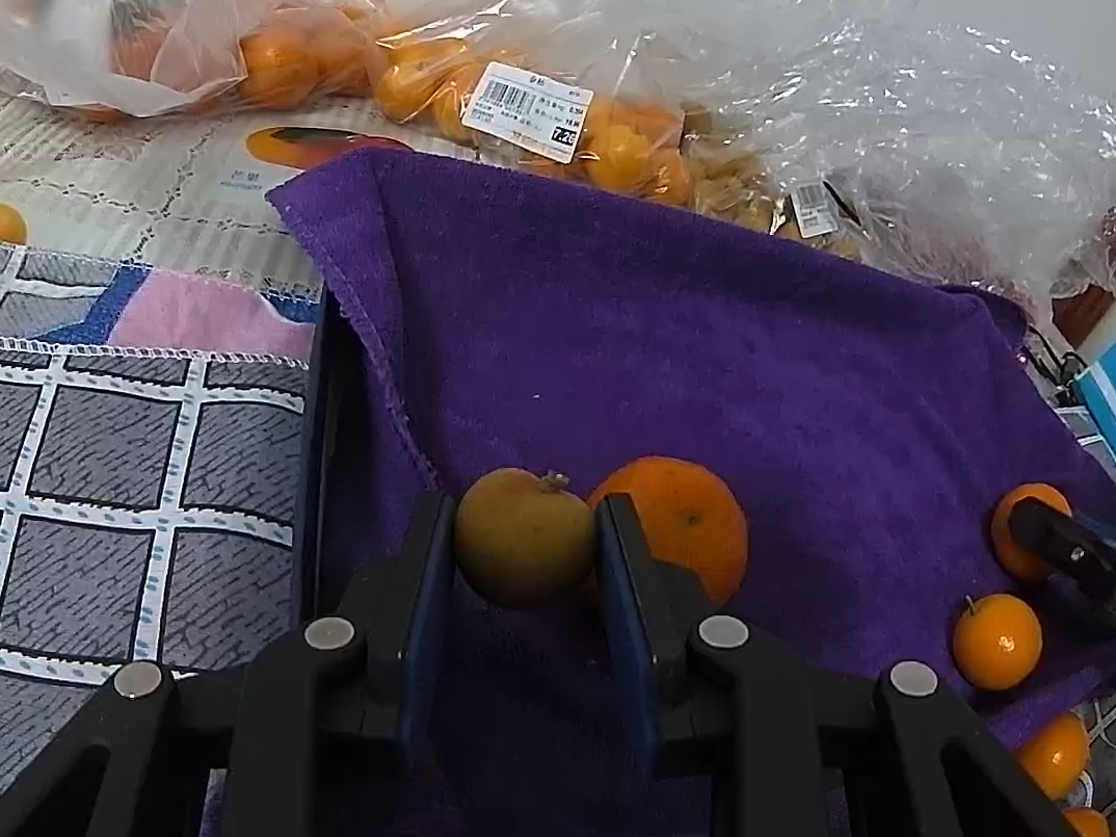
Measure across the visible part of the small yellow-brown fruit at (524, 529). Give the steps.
Actual size ~ 2.5 cm
Edge pixels: (524, 470), (524, 607)
Size in pixels = 607 - 470 = 137 px
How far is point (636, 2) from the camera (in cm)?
28.2
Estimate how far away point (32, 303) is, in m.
0.15
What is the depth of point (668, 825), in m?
0.11
